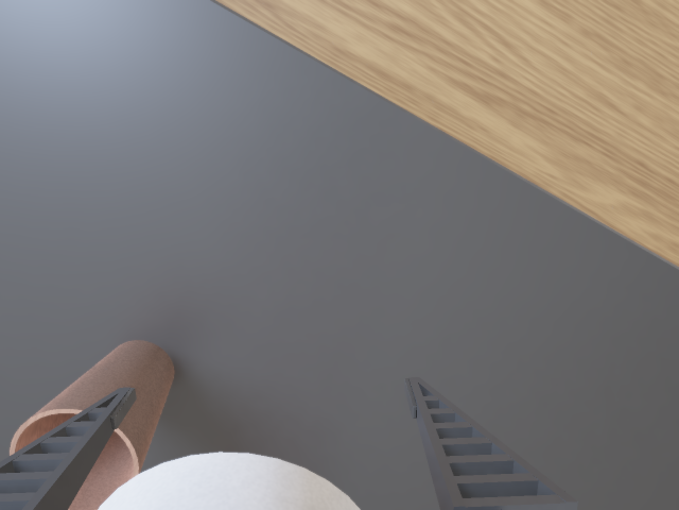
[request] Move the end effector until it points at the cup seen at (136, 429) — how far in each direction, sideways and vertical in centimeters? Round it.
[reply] Shift 10 centimetres to the left and 10 centimetres down.
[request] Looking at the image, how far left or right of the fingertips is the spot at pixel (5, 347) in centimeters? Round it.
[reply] Should be 25 centimetres to the left.
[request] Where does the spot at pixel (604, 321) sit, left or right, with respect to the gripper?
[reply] The answer is right.
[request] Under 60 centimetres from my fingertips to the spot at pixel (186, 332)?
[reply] yes
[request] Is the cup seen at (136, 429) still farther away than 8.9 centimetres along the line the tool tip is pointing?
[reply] yes
